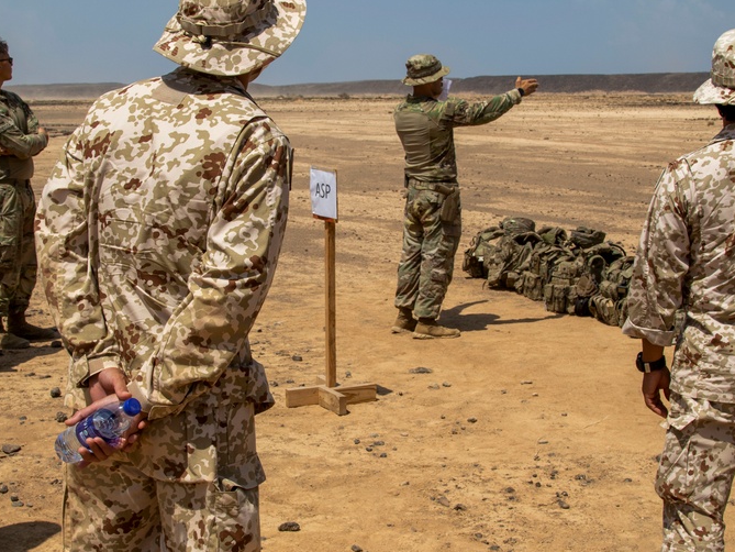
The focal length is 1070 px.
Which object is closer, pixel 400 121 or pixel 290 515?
pixel 290 515

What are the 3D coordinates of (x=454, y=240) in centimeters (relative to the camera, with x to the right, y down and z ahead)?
(74, -31, 911)

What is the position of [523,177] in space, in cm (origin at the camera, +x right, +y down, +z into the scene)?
(307, -194, 2106)

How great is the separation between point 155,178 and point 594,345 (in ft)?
21.9

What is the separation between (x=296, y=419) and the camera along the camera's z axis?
7068 mm

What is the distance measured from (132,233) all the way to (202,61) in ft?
1.64

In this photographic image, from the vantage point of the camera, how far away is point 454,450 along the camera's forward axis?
256 inches

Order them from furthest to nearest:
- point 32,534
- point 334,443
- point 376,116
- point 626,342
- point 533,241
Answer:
1. point 376,116
2. point 533,241
3. point 626,342
4. point 334,443
5. point 32,534

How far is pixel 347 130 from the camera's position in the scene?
1471 inches

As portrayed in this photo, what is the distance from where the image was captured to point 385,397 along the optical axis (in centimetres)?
759

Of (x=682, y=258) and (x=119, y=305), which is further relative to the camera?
(x=682, y=258)

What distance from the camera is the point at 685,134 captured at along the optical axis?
96.5 feet

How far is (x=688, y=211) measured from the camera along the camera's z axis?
379 cm

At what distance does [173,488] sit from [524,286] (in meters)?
8.27

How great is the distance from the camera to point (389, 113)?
4924 cm

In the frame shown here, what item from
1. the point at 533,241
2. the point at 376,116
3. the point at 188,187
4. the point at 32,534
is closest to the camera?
the point at 188,187

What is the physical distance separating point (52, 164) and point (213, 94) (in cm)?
2185

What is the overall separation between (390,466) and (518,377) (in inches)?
83.5

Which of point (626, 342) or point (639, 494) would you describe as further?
point (626, 342)

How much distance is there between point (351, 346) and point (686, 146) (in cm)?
1946

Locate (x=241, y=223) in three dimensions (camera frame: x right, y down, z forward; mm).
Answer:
(-321, -133, 2697)

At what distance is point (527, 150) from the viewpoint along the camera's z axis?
26.8 m

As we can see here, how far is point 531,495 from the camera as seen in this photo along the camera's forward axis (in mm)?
5799
